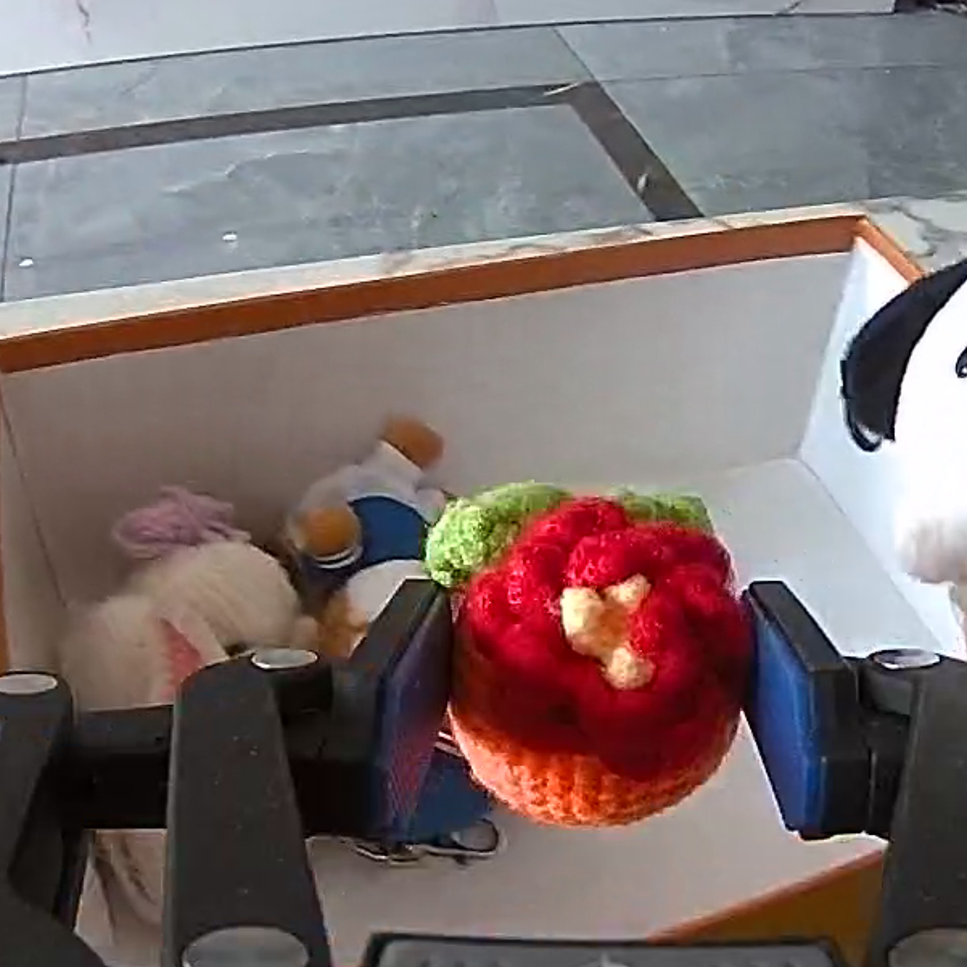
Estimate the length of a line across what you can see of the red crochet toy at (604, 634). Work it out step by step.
True span ≈ 3.9 cm
Opposite edges: (589, 826), (615, 502)
Apparent span = √((615 − 589)² + (826 − 502)²) = 325 px
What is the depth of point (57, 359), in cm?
32.2
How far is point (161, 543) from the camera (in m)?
0.33
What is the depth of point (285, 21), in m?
1.65
